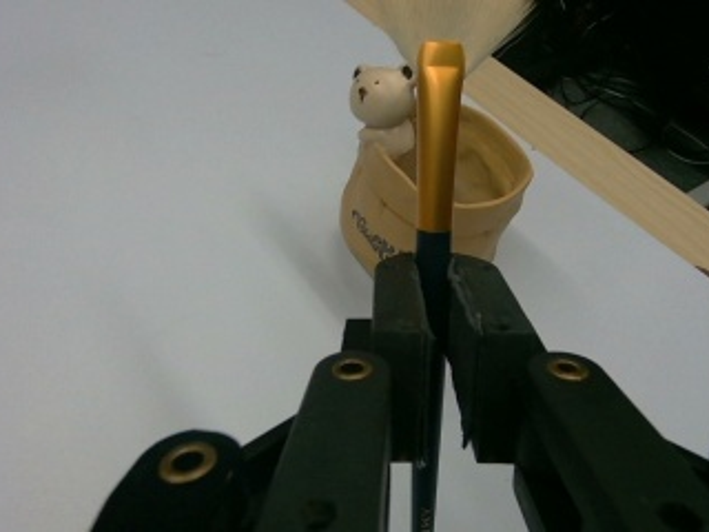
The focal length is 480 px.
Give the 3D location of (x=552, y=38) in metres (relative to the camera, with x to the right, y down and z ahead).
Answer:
(0.661, -0.757, 1.547)

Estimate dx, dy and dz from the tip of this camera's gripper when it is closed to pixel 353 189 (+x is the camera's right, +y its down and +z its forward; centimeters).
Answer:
(-1.8, -4.3, 12.2)

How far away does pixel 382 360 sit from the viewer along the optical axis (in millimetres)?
68

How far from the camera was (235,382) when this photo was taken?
215 millimetres

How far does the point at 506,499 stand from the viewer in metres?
0.190

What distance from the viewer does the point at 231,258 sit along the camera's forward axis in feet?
0.843

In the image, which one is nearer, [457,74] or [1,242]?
[457,74]

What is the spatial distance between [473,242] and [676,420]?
0.132 meters

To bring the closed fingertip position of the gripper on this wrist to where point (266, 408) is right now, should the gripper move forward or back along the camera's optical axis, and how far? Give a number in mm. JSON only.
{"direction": "forward", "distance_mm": 97}

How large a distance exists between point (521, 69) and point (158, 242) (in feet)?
5.191

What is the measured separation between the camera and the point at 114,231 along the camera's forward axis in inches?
10.31

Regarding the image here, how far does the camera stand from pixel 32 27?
0.377m

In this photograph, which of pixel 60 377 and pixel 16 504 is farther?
pixel 60 377

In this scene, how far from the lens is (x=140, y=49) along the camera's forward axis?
37.3 cm

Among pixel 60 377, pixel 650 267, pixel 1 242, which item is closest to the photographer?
pixel 60 377

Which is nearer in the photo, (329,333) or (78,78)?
(329,333)

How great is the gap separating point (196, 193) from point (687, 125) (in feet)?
6.055

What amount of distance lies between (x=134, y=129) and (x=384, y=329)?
0.982 ft

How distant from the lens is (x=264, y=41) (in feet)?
1.312

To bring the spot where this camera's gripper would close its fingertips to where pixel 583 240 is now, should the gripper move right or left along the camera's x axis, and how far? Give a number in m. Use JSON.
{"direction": "right", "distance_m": 0.123}

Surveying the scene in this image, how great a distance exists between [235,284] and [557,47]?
169.8cm

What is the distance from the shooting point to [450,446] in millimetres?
203

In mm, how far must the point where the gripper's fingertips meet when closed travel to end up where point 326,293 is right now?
140

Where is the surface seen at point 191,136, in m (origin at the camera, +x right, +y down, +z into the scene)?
(-0.103, -0.083, 0.316)

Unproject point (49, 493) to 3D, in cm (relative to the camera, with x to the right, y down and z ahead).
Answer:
(-11.1, 8.3, 18.4)

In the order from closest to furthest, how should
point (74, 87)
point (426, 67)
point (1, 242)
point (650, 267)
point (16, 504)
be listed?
point (426, 67) → point (16, 504) → point (1, 242) → point (650, 267) → point (74, 87)

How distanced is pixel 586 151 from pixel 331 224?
23.5 cm
